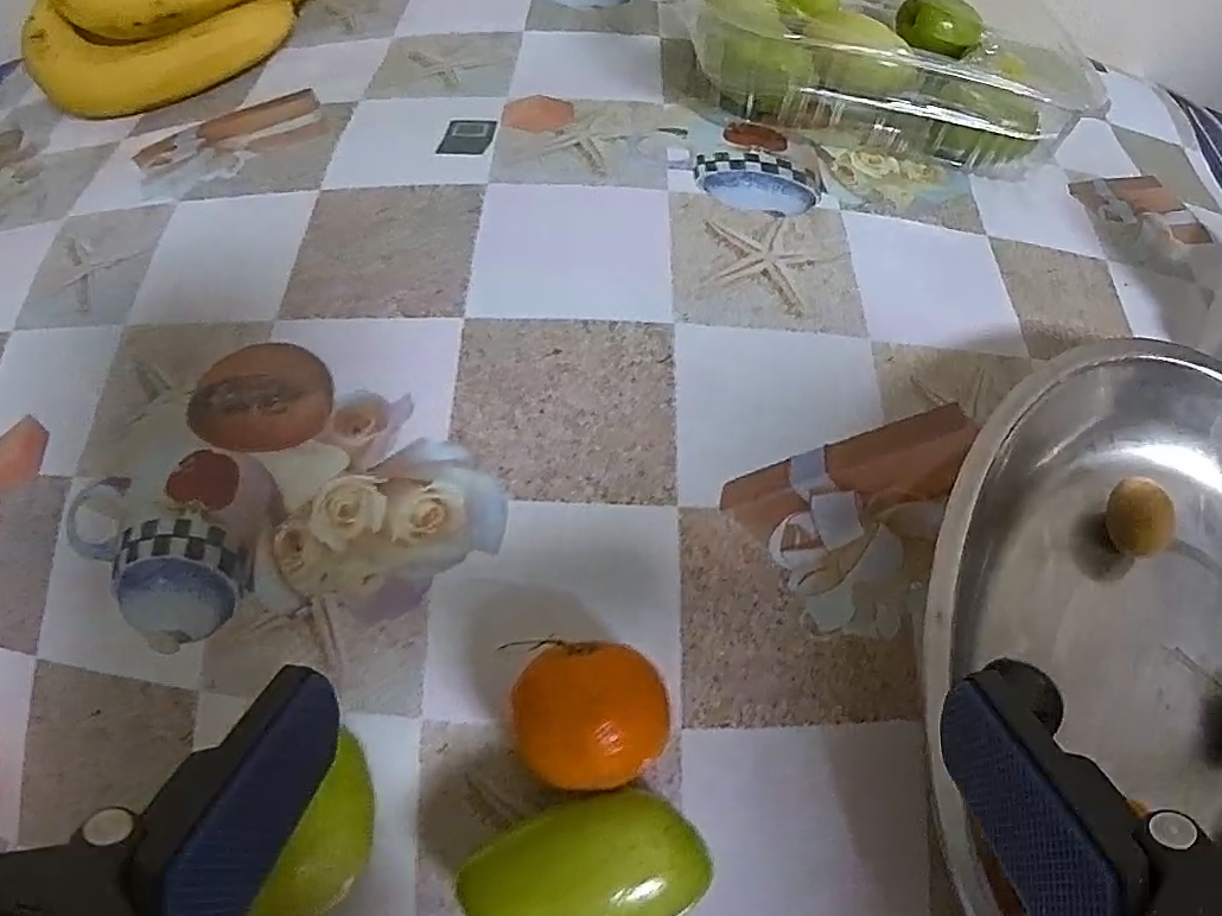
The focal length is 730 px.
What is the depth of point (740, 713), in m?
0.178
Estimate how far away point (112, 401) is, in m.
0.203
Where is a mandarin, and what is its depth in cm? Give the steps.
Location: (591, 714)
Edge pixels: (509, 717), (672, 717)
Size in pixels = 672 - 509 = 163 px
Actual size ≈ 3.5 cm
Depth = focal length × actual size / size in pixels = 730 × 3.5 / 163 = 15.7 cm
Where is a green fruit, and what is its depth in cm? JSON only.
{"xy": [585, 869], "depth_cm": 13.1}
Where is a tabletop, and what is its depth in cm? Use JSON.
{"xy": [573, 287], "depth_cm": 23.2}
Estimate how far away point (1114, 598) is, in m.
0.197
